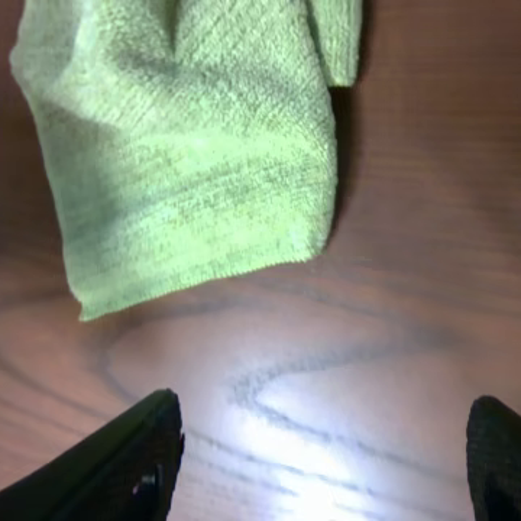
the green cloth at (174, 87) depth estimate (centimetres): 20.2
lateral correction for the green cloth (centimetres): left: 6.5
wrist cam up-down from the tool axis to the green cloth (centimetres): up: 5.4
